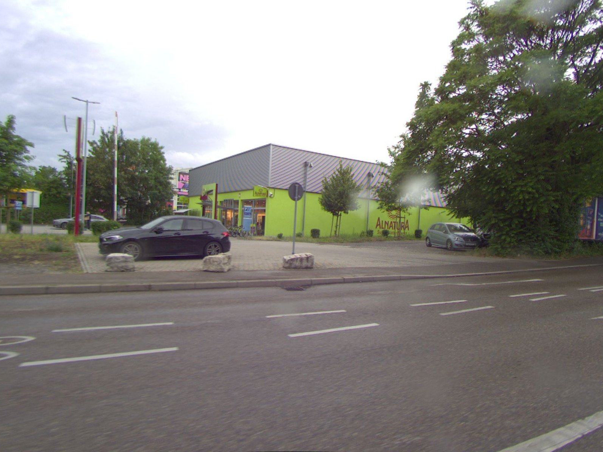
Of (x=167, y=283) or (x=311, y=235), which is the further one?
(x=311, y=235)

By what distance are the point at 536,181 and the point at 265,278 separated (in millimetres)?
14552

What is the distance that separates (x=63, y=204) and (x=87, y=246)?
40.2 m

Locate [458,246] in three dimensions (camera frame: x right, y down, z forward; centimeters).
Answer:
(933, 120, 2228)

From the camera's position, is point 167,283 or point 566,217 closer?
point 167,283

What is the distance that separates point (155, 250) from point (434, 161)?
1356 cm

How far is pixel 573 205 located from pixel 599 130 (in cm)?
563

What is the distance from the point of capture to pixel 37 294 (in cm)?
712

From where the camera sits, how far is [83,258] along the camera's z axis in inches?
429

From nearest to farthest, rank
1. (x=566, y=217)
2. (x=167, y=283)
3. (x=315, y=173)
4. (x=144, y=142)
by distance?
(x=167, y=283) → (x=566, y=217) → (x=315, y=173) → (x=144, y=142)

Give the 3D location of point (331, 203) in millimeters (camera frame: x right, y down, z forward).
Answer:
(2214, -1599, 27237)

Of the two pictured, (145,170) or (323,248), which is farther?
(145,170)

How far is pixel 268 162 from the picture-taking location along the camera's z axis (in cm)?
3058

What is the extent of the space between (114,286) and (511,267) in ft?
44.3

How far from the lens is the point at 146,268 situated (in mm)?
9928

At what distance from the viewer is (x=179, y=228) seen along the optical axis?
1224cm

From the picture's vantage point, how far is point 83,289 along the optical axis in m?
7.67

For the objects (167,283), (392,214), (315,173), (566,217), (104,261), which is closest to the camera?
(167,283)

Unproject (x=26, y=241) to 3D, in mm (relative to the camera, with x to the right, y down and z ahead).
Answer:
(-10127, 538, 13435)

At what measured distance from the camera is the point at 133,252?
11.4m

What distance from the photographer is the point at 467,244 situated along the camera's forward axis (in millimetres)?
21138

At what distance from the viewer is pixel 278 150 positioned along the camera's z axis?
3102 cm

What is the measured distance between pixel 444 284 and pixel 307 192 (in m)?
23.8
